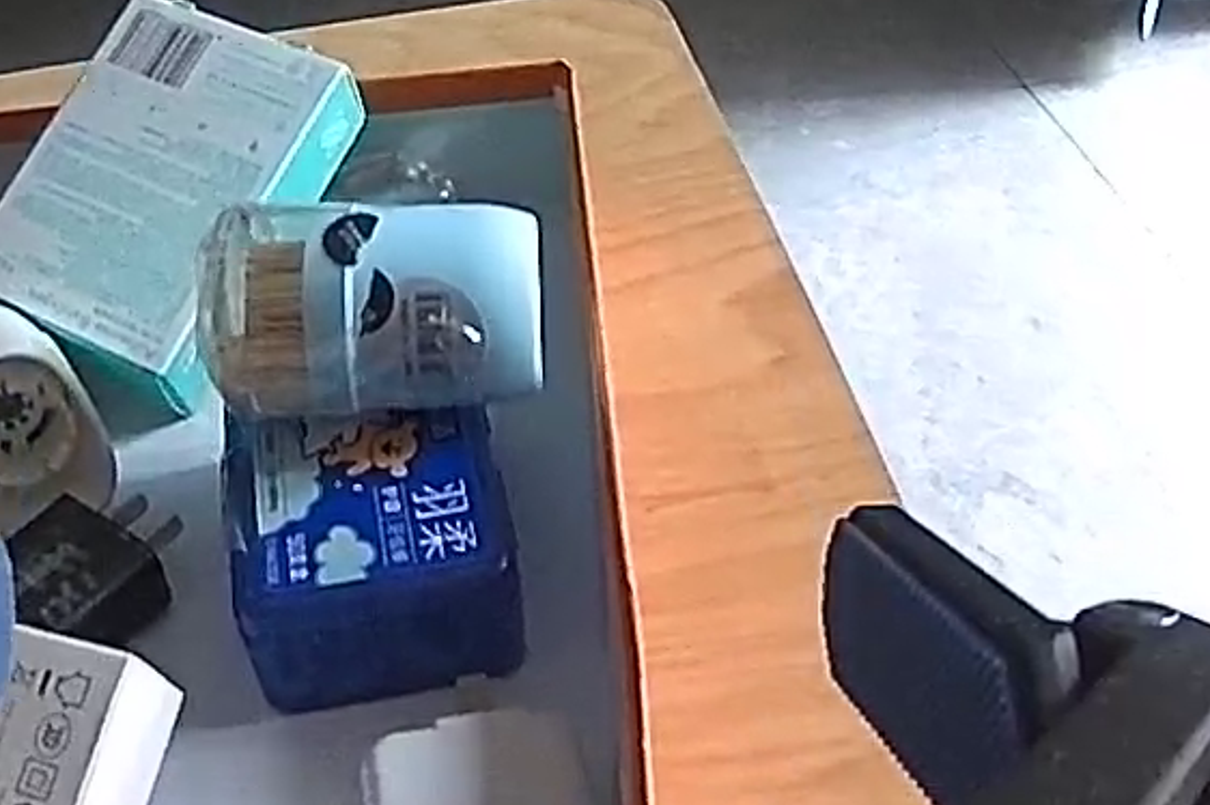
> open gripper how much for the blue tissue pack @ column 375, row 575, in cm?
5.6 centimetres
